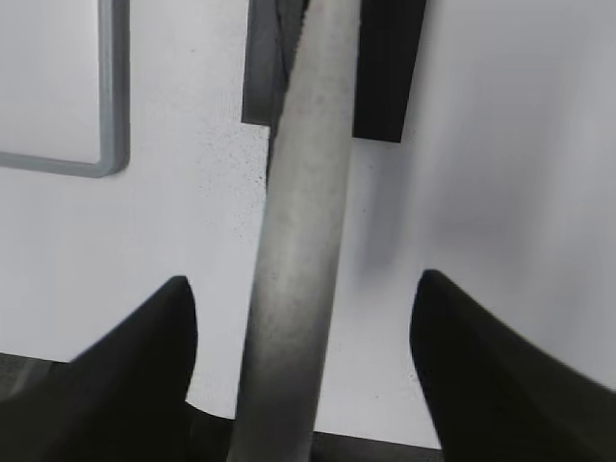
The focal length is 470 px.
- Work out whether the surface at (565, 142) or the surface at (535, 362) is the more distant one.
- The surface at (565, 142) sits farther back.
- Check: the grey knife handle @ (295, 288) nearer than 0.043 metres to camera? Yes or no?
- No.
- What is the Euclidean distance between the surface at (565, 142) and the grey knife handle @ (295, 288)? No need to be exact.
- Somewhere around 0.19 metres.
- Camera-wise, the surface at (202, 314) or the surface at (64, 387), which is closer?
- Closer: the surface at (64, 387)
